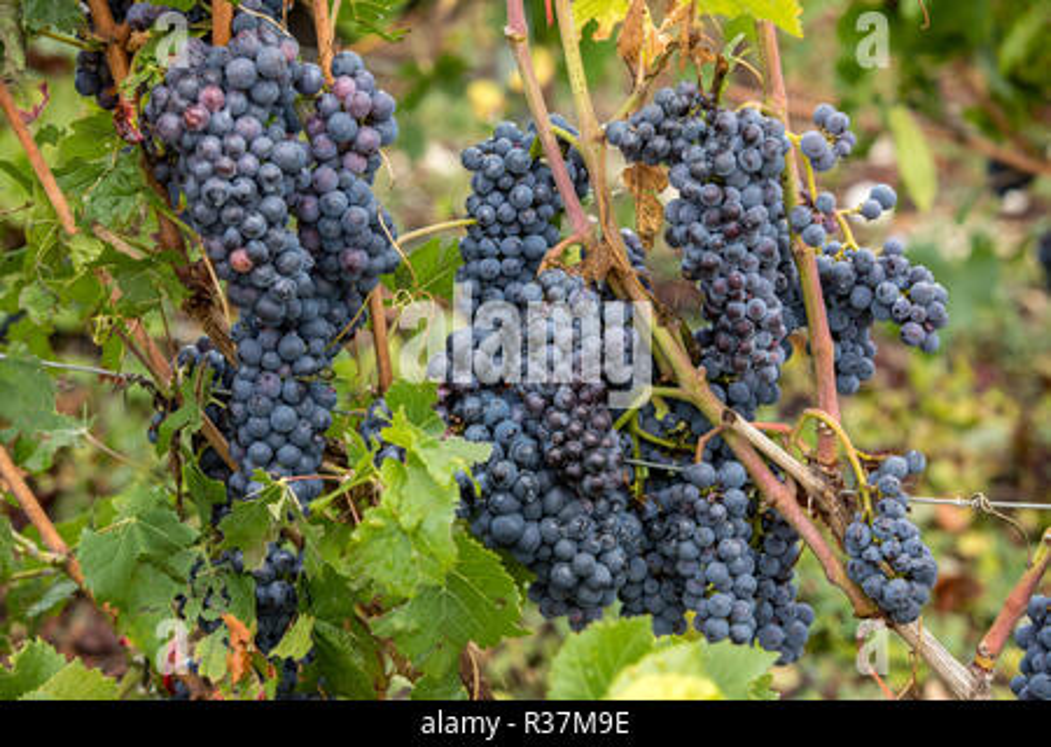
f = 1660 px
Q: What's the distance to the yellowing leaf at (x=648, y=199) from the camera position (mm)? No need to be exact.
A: 853
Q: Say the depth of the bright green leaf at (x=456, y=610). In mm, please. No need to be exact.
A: 831
